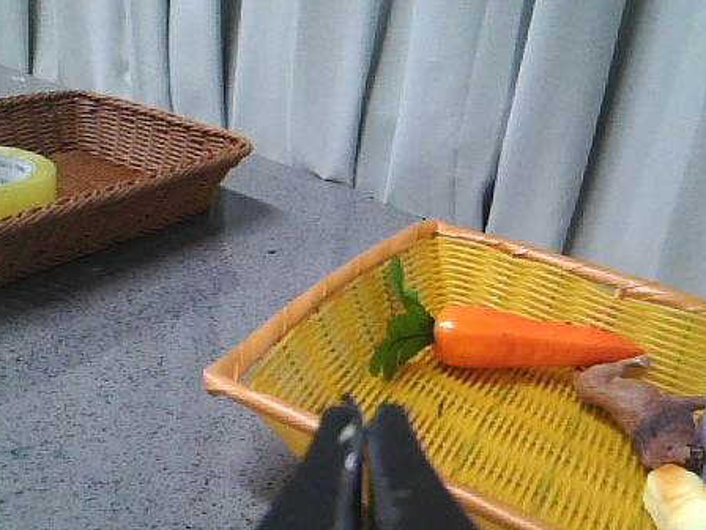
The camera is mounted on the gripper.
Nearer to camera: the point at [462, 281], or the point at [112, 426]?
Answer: It looks like the point at [112, 426] is nearer.
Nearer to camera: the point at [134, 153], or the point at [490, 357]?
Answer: It looks like the point at [490, 357] is nearer.
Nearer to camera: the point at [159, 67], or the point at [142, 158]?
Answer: It looks like the point at [142, 158] is nearer.
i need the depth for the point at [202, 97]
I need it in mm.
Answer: Maybe 907 millimeters.
